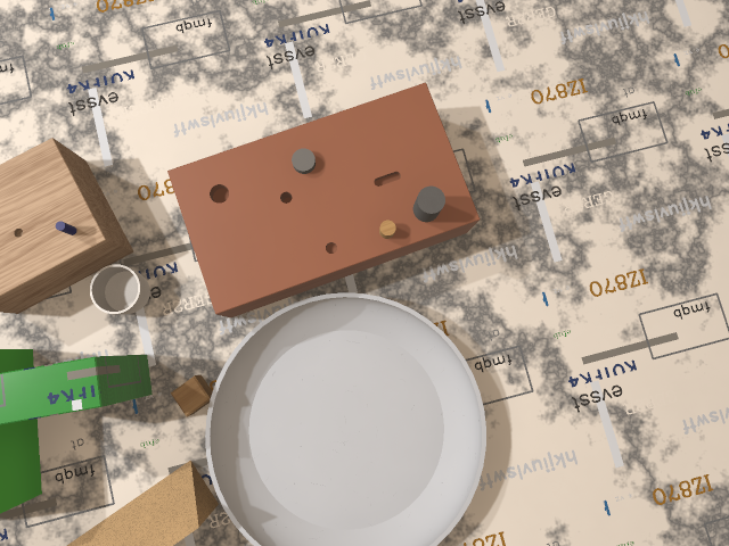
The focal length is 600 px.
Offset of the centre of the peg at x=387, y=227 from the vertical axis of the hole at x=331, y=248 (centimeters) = 4
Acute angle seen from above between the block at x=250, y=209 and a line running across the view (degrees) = 20
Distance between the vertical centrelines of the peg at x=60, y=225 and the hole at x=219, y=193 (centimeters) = 11
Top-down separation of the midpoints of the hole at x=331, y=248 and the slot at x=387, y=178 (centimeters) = 7
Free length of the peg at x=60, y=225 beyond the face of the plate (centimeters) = 2
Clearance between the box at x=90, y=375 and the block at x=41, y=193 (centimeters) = 5
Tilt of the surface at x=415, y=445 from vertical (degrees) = 90
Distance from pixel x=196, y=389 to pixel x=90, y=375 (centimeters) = 9
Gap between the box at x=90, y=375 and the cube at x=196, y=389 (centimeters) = 2
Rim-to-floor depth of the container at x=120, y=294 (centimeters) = 2
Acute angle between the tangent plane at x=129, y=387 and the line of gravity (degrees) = 0
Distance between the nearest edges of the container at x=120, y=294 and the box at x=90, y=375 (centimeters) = 3
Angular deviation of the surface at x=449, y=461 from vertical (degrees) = 62
